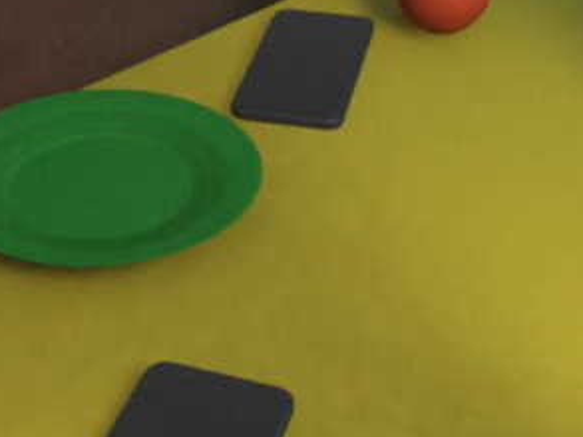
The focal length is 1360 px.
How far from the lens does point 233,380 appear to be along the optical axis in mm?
648

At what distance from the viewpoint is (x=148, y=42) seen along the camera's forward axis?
4.211 feet

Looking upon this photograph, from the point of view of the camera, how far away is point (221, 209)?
29.80 inches

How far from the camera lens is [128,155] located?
0.82 metres

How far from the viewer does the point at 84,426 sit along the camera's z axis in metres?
0.63
